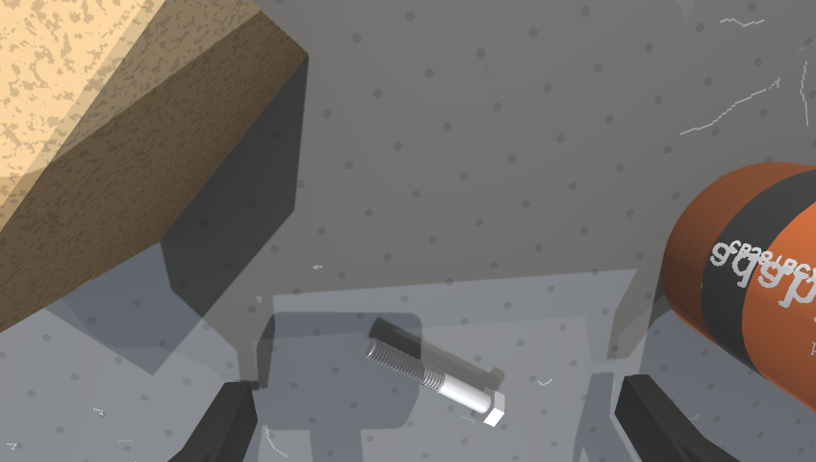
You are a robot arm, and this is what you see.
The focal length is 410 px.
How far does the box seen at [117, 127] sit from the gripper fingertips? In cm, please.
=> 9.8 cm.
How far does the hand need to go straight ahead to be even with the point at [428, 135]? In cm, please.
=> 2.0 cm.
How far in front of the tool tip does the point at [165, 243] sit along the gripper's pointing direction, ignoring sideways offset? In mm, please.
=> 13 mm.
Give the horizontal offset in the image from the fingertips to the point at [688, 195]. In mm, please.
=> Right: 71 mm.
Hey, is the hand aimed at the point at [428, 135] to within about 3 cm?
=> No.
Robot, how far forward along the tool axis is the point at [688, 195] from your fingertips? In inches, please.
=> 0.9 in.
